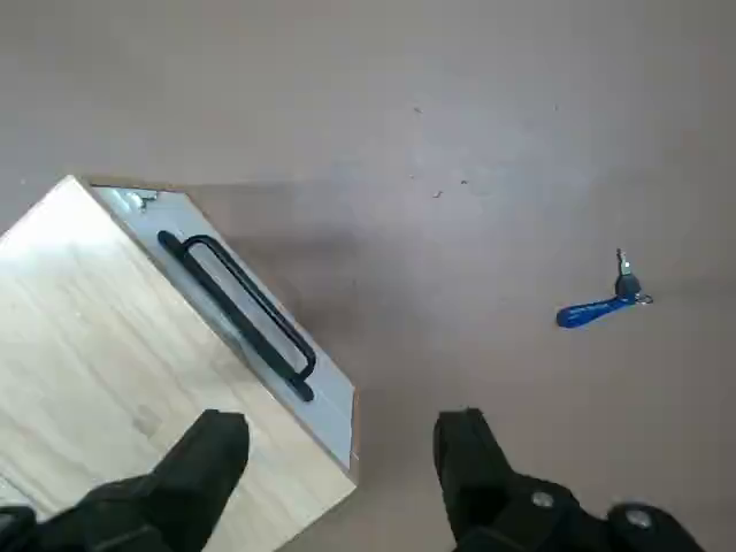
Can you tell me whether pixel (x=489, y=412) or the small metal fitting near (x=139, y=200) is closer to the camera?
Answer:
Comparing pixel (x=489, y=412) and the small metal fitting near (x=139, y=200), the smaller distance from the camera belongs to the small metal fitting near (x=139, y=200).
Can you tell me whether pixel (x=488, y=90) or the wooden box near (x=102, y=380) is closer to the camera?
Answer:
Comparing pixel (x=488, y=90) and the wooden box near (x=102, y=380), the smaller distance from the camera belongs to the wooden box near (x=102, y=380).
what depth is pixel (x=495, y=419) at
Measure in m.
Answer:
Seen from the camera, pixel (x=495, y=419) lies at a depth of 0.598 m.
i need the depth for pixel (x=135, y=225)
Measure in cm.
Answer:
The distance from the camera to pixel (x=135, y=225) is 37.2 cm.
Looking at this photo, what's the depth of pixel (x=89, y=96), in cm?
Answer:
Looking through the camera, pixel (x=89, y=96) is about 53.1 cm away.
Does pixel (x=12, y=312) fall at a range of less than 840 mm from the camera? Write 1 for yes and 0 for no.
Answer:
1
